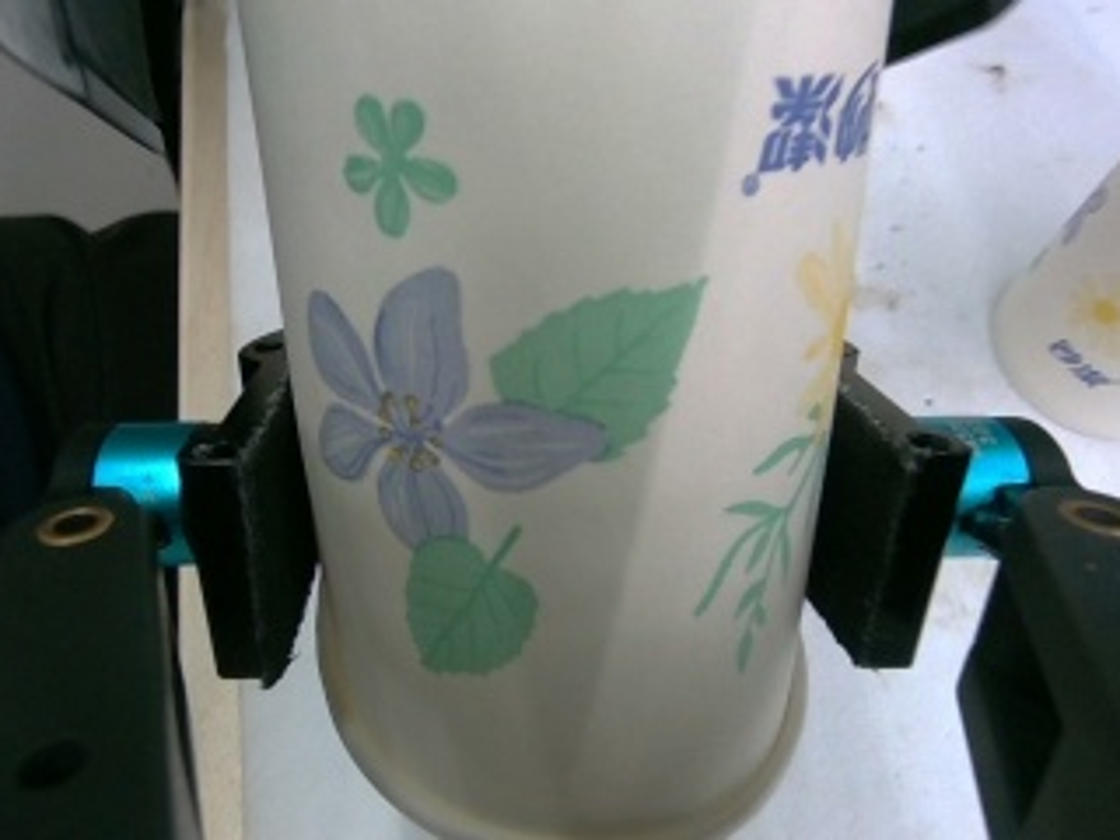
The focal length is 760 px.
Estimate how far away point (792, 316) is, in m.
0.067
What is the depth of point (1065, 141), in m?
0.246
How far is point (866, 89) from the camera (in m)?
0.063
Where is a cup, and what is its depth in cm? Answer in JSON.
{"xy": [565, 169], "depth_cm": 5.7}
